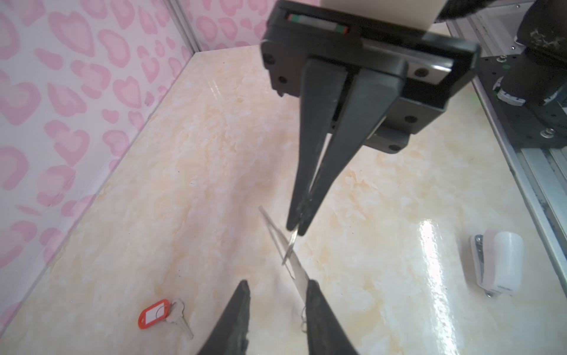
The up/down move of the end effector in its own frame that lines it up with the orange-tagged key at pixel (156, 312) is 183 millimetres down.
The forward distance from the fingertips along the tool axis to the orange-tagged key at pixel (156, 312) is 103 millimetres.
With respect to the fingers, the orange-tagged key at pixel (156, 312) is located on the left.
